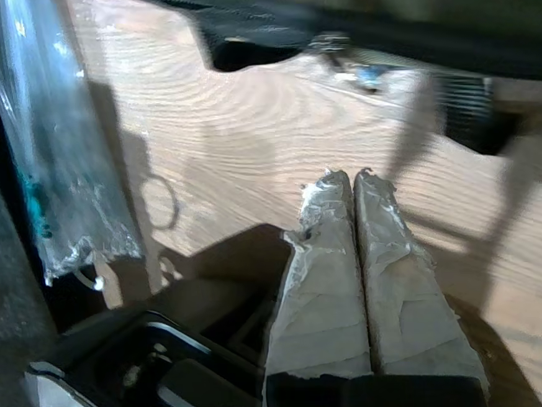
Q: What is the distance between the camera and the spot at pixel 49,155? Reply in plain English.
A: Looking through the camera, the spot at pixel 49,155 is about 580mm away.
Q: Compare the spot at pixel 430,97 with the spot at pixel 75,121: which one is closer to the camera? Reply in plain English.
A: Of the spot at pixel 430,97 and the spot at pixel 75,121, the one in front from the camera's view is the spot at pixel 430,97.
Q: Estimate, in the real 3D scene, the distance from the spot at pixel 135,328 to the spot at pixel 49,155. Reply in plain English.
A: The distance of the spot at pixel 135,328 from the spot at pixel 49,155 is about 360mm.
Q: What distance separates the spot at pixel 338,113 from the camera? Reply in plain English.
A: From where the picture was taken, the spot at pixel 338,113 is about 354mm away.
